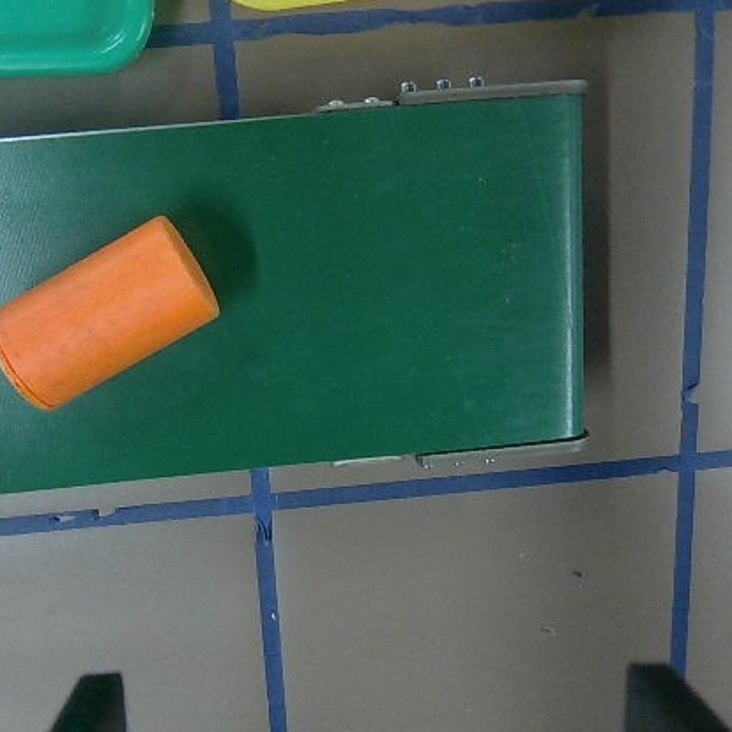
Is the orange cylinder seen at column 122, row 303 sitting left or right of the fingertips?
left
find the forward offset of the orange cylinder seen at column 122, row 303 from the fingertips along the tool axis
0.171 metres
